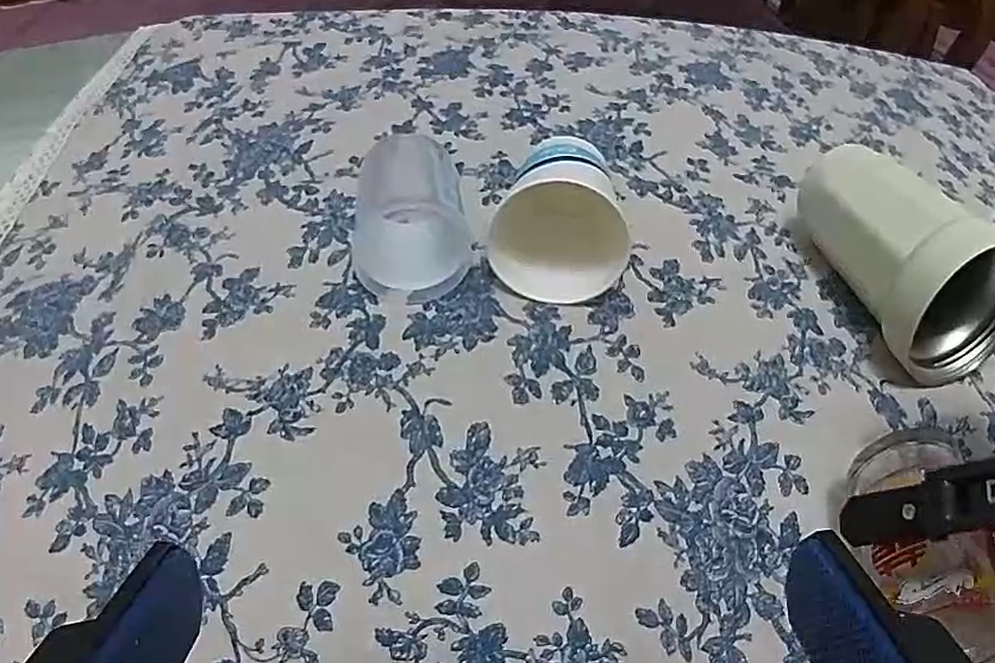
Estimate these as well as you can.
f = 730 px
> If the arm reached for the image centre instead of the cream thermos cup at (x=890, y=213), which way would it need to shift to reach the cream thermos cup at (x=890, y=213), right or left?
right
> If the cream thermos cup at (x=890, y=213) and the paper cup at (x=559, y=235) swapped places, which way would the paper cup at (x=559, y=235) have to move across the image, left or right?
right
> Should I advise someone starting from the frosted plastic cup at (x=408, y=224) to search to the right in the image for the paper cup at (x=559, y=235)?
yes
